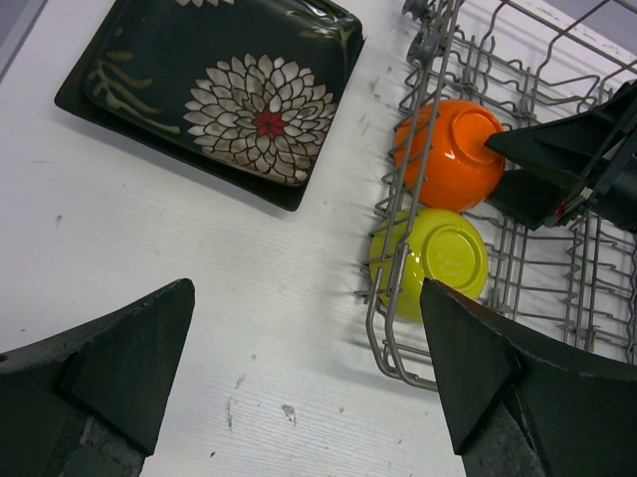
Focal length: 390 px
The depth at point <415, 273> is 323 millimeters.
The camera sees point <200, 101> at a depth of 332 millimeters.
The distance from the camera to point <395, 335> is 371 millimeters.
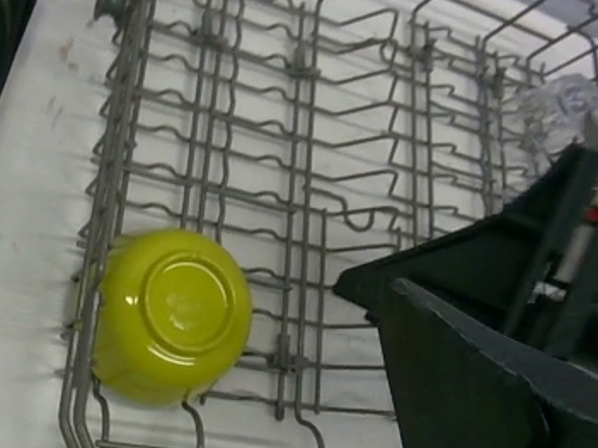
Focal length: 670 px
The depth at point <319, 36> is 562 millimeters.
The camera sees point <176, 26> at a depth of 495 millimeters.
The distance from the camera to point <576, 62> is 735 millimeters.
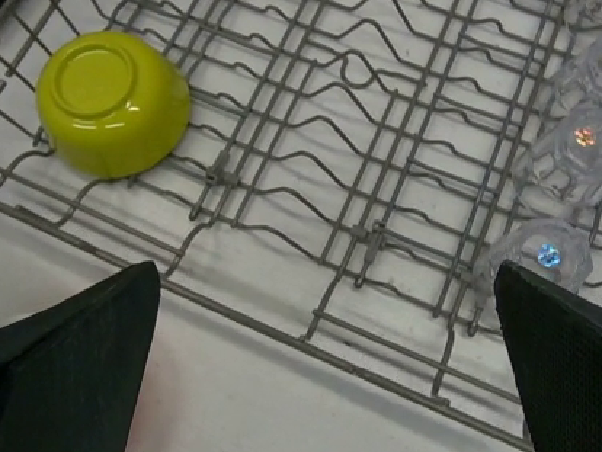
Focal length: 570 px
The depth at point <416, 95> is 436 millimeters.
The camera sees point <361, 393> at a depth of 391 millimeters.
The distance from the camera to point <213, 175> is 427 millimeters.
